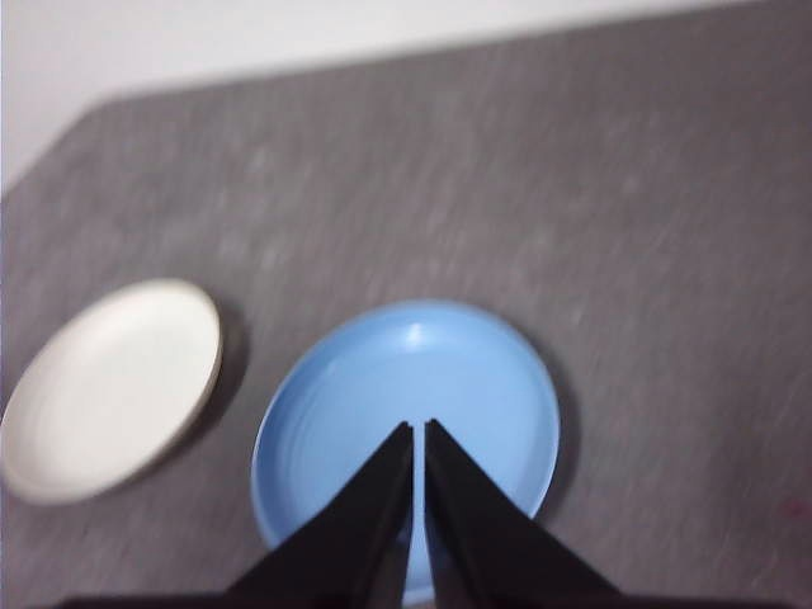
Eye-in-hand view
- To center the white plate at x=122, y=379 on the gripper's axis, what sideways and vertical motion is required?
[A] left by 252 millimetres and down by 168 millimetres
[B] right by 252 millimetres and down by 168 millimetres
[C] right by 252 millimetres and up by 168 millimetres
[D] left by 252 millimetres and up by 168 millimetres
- [A] left by 252 millimetres and down by 168 millimetres
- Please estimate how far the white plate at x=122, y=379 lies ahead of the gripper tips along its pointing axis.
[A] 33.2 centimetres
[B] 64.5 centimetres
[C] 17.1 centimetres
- [A] 33.2 centimetres
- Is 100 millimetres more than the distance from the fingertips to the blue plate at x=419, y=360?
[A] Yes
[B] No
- [B] No
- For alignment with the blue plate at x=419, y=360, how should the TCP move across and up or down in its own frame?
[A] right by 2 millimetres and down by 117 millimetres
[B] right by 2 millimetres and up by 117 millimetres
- [A] right by 2 millimetres and down by 117 millimetres
